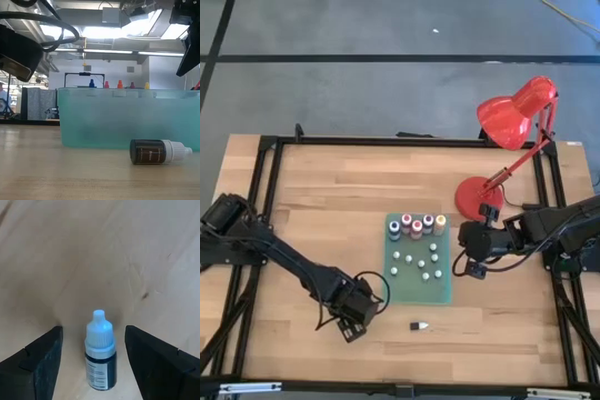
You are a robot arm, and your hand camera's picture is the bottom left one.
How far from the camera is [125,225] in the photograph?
92 mm

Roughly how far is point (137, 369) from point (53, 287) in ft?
0.189

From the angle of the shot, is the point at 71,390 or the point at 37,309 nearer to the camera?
the point at 37,309

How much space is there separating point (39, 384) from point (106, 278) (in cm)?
6.1

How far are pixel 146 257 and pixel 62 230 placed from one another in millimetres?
47

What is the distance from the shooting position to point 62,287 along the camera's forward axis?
0.092m

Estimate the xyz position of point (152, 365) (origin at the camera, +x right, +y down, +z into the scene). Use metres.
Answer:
(0.021, 0.027, 0.076)

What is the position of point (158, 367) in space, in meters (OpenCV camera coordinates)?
(0.022, 0.026, 0.072)

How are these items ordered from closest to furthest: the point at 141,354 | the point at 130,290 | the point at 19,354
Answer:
the point at 19,354 < the point at 141,354 < the point at 130,290

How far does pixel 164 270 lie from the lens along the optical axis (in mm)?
108

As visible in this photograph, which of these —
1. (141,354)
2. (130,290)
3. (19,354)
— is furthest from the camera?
(130,290)

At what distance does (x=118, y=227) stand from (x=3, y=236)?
55mm

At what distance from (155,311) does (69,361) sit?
0.061 meters

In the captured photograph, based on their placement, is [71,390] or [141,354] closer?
[141,354]

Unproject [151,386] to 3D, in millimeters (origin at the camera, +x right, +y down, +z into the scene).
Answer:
(21, 36, 78)

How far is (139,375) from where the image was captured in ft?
0.286

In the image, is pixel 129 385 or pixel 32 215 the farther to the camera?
pixel 129 385

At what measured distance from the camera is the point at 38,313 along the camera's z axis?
0.305 ft

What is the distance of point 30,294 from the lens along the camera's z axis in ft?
0.289

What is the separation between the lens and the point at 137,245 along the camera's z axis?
9.7 cm

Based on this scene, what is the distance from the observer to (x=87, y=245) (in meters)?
0.089

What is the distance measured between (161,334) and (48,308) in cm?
7.6

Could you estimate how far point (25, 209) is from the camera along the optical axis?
0.075 metres
